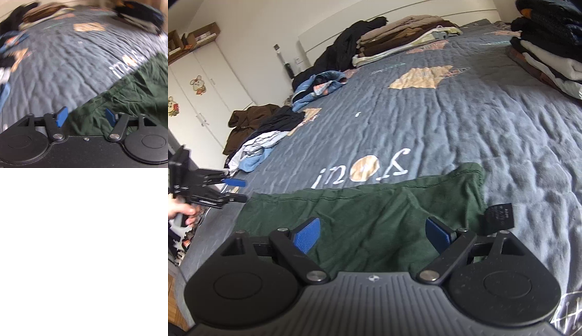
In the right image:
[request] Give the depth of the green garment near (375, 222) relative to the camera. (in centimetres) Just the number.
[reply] 22.6
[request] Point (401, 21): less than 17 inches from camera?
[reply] no
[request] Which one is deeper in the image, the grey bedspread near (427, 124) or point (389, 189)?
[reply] grey bedspread near (427, 124)
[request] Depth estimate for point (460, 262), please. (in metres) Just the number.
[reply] 0.066
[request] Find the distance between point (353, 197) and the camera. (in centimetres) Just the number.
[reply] 28.1
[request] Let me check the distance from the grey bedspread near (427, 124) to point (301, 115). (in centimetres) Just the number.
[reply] 60.0
